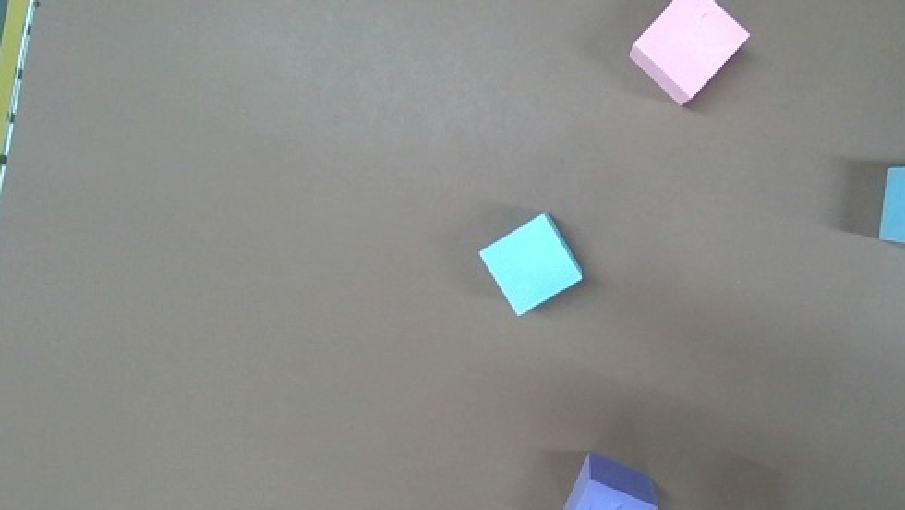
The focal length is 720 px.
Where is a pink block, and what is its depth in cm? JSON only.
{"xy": [695, 36], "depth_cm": 53.3}
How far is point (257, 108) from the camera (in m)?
0.625
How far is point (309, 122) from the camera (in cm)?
62.4
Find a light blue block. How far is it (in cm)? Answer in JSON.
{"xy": [530, 263], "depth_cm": 56.6}
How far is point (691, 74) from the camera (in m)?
0.538
